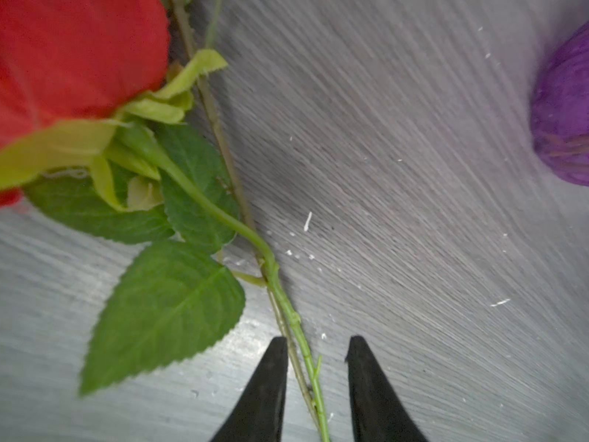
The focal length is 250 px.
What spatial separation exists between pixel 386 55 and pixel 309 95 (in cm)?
4.7

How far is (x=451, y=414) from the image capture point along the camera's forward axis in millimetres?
204

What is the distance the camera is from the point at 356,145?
0.13m

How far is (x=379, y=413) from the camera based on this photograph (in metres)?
0.06

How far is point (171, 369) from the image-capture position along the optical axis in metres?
0.12

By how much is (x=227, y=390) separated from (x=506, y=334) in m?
0.23

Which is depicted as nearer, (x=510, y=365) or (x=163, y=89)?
(x=163, y=89)

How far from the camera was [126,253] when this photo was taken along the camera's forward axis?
108 mm

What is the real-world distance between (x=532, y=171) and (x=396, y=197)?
0.411 ft

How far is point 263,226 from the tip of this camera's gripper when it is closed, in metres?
0.06

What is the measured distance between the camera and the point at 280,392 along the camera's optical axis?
84 millimetres

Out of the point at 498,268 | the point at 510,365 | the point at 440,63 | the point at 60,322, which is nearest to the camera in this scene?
the point at 60,322

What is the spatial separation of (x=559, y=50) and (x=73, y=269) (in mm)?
292

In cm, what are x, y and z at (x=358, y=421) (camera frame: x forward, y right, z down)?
(8.0, 2.1, 6.1)

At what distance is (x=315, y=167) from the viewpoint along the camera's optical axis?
0.402 feet

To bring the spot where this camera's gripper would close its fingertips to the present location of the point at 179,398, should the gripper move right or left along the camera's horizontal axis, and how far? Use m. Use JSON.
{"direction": "left", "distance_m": 0.064}

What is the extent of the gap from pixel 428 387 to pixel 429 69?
21.0 cm

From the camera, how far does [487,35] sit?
13.4 centimetres

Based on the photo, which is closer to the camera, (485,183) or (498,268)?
(485,183)

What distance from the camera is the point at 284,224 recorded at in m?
0.12

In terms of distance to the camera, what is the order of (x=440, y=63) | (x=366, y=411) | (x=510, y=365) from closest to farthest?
(x=366, y=411) < (x=440, y=63) < (x=510, y=365)

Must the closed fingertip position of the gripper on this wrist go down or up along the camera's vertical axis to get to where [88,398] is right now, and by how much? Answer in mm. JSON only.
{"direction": "down", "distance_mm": 24}

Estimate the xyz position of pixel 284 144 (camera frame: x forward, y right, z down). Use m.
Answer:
(0.116, -0.004, -0.034)

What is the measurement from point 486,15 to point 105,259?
22.8 centimetres

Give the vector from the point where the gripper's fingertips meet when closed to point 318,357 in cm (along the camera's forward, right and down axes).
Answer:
(5.2, 0.7, 2.8)

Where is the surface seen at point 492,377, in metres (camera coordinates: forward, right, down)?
(0.212, 0.178, 0.131)

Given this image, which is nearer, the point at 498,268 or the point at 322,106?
the point at 322,106
